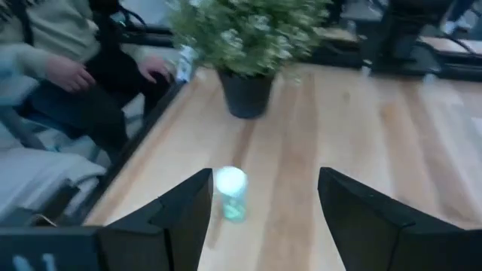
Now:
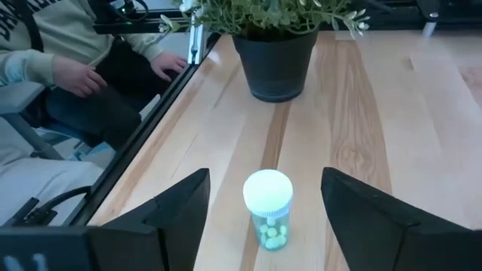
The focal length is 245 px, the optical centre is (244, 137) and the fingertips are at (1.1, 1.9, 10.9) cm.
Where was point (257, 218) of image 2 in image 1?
[224, 199]
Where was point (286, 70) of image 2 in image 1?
[254, 97]
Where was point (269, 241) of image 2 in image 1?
[231, 215]
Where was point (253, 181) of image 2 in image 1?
[220, 173]
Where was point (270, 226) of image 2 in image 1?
[232, 206]
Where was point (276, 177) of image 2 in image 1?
[234, 171]
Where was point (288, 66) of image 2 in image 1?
[255, 95]
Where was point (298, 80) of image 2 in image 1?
[263, 104]
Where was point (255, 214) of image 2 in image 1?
[222, 195]
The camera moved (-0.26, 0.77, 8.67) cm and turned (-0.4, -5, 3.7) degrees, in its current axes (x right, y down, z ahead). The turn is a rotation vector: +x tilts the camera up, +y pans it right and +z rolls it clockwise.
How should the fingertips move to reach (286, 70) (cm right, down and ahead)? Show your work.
In image 1: (254, 97)
Lens distortion: small
Without the rotation = (254, 97) rotated by (0.4, 5, -3.7) degrees = (273, 94)
Parallax in y = 94 − 70 = 24 px
Pixels from centre = 94 − 137 = -43 px
Depth = (focal length × move down − pixels from centre × move ahead) ÷ parallax = (245 × 0.77 − (-43) × 8.67) ÷ 24 = (188.65 − (-372.81)) ÷ 24 = 561.46 ÷ 24 = 23.4 cm
Right of the camera = (x − centre x) × depth ÷ focal length = (286 − 244) × 23.4 ÷ 245 = 4.0 cm
Down from the camera = (y − centre y) × depth ÷ focal length = (70 − 137) × 23.4 ÷ 245 = -6.4 cm
From the fingertips = (right, down, depth) − fingertips = (4.0, -6.4, 23.4) − (1.1, 1.9, 10.9) = (2.9, -8.3, 12.5) cm
If I closed now, would that point be between the fingertips? no
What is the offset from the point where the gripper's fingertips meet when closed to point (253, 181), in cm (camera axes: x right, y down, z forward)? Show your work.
In image 1: (220, 173)
Lens distortion: small
Without the rotation = (220, 173) rotated by (0.4, 5, -3.7) degrees = (244, 172)
Parallax in x = 244 − 253 = -9 px, too small to triangulate
Depth by eye ≈ 13.4 cm
Right of the camera = (x − centre x) × depth ÷ focal length = (253 − 244) × 13.4 ÷ 245 = 0.5 cm
Down from the camera = (y − centre y) × depth ÷ focal length = (181 − 137) × 13.4 ÷ 245 = 2.4 cm
From the fingertips = (right, down, depth) − fingertips = (0.5, 2.4, 13.4) − (1.1, 1.9, 10.9) = (-0.6, 0.5, 2.5) cm
If I closed now, would that point be between the fingertips? no
